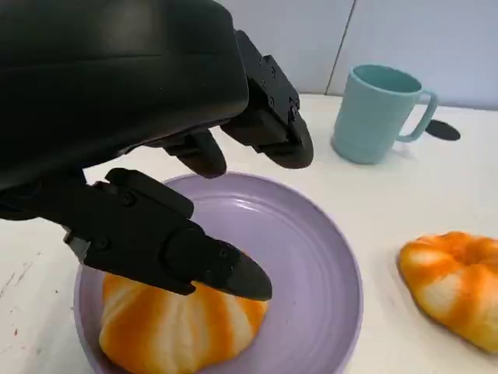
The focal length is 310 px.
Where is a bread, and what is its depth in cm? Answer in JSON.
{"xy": [158, 331], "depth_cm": 16.6}
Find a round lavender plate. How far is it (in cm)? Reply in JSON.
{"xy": [308, 334], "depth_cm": 21.5}
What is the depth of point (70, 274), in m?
0.230
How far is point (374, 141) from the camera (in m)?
0.350
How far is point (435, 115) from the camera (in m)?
0.502
